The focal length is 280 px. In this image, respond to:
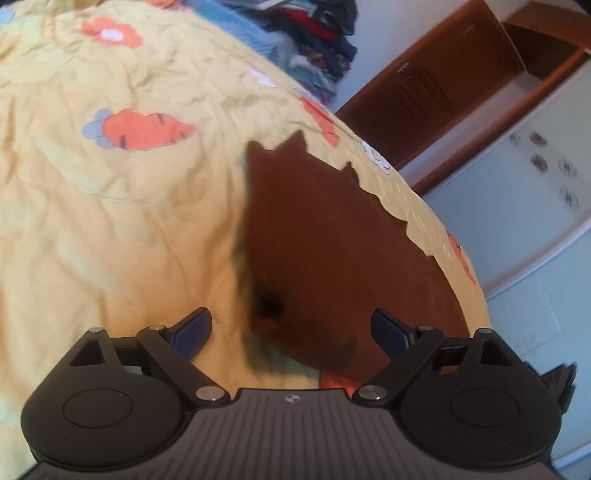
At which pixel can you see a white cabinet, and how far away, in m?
(517, 192), 0.988 m

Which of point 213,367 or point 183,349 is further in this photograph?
point 213,367

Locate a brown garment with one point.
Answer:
(324, 240)

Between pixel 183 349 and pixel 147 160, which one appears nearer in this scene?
pixel 183 349

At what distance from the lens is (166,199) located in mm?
175

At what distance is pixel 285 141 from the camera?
33.1 cm

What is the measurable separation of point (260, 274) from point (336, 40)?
6.698 ft

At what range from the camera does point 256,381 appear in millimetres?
152

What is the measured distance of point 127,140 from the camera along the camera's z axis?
17.2cm

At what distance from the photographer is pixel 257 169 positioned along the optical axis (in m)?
0.25

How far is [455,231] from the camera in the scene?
1.25 meters

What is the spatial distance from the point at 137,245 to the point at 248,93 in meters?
0.29

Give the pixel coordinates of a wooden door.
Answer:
[425, 92]

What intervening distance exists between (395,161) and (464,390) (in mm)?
2982

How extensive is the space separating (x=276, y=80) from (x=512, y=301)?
1.09 metres

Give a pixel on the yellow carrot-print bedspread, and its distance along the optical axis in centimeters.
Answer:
[111,206], 14.3 centimeters

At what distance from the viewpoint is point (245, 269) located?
0.19 m

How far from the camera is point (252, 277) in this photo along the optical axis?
0.19 metres

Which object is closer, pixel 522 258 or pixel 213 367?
pixel 213 367

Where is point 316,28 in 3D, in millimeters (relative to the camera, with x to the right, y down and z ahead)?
(166, -1419, 1381)

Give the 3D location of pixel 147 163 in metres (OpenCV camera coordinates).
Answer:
(-0.103, -0.061, 0.176)
